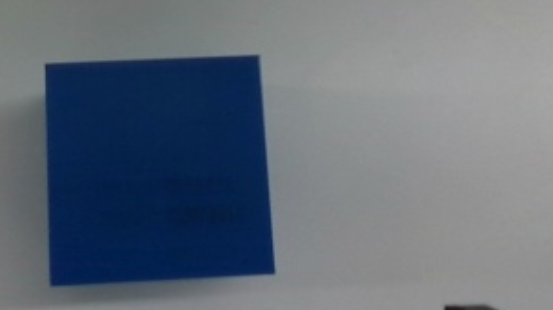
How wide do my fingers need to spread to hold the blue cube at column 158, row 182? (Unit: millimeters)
50 millimeters.
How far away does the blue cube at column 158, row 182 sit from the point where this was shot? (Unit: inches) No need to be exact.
8 inches.
